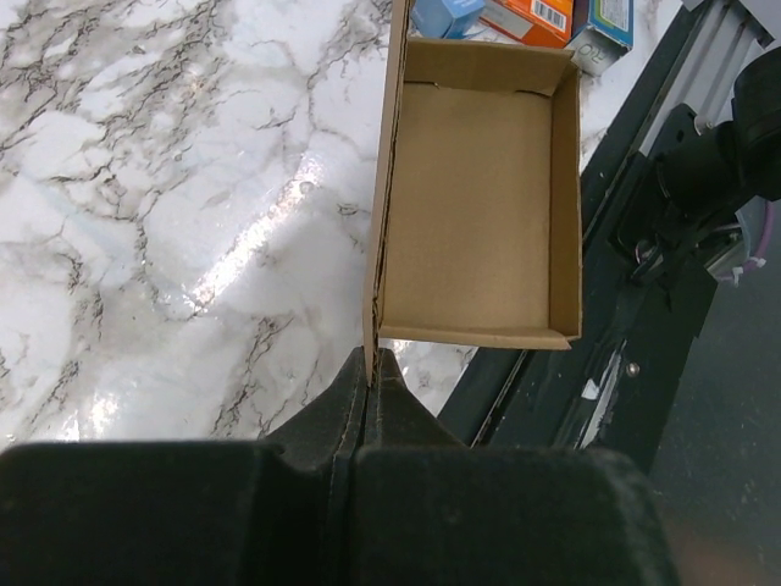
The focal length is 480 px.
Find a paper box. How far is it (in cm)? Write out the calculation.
Pixel: (541, 23)
Endpoints: (488, 23), (570, 23)
Apparent size = 570 - 488 = 82 px
Actual size ≈ 7.0 cm
Depth = focal length · actual size / apparent size = 480 · 7.0 / 82 = 41.0 cm
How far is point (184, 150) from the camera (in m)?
0.272
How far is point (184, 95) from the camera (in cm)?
28.0
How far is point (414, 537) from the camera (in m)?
0.029
